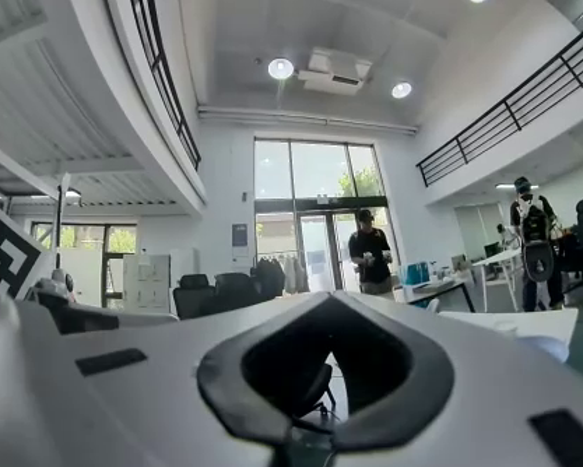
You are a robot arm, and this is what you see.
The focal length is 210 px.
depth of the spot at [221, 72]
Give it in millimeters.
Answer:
4134 mm.
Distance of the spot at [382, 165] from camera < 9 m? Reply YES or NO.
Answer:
YES.
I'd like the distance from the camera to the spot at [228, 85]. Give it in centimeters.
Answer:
457.2 cm.
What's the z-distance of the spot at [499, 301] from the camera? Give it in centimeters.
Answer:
228.6 cm.
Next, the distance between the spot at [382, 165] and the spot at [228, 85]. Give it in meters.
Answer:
4.678 m.
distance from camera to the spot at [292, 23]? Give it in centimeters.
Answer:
307.4 cm.
